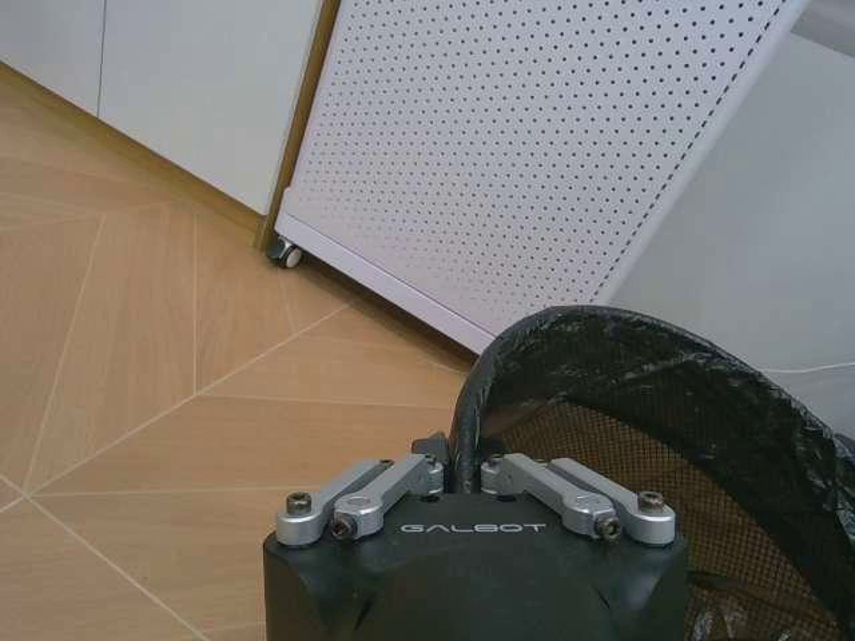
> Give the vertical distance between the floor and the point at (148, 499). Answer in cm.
0.0
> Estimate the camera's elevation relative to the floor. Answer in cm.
47.5
